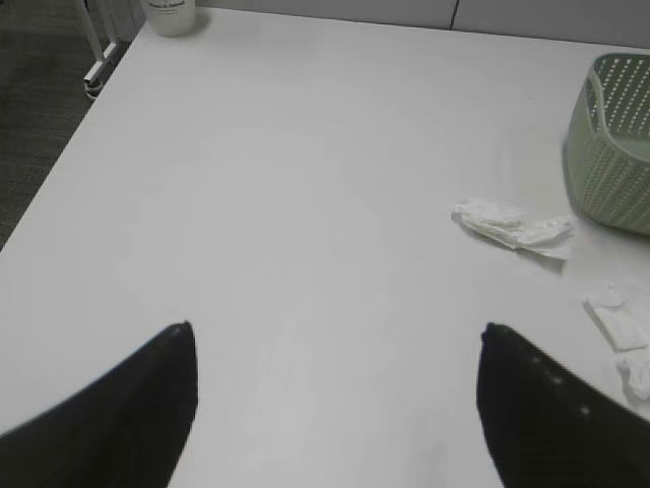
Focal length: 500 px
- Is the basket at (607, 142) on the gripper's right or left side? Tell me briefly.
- Right for the basket.
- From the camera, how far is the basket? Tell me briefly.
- I'd estimate 38.8 centimetres.
